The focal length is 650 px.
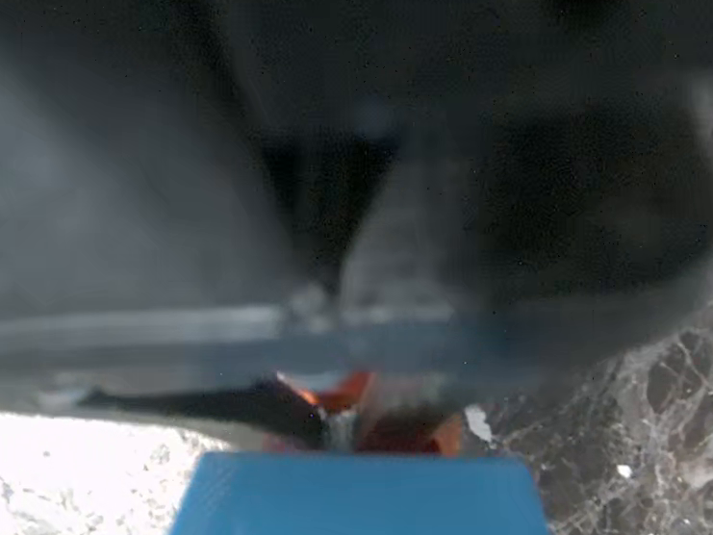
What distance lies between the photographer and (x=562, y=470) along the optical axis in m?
0.164

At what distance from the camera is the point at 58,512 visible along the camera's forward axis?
15.6 cm

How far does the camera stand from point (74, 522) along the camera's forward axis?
15.7cm

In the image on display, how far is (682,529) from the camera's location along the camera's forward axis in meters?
0.173

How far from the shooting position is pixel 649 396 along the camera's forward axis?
16.0cm

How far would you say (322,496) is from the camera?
0.185ft

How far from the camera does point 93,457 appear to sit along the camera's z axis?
0.153 m

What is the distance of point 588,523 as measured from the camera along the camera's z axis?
17.0cm

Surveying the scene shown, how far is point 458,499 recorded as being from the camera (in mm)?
56
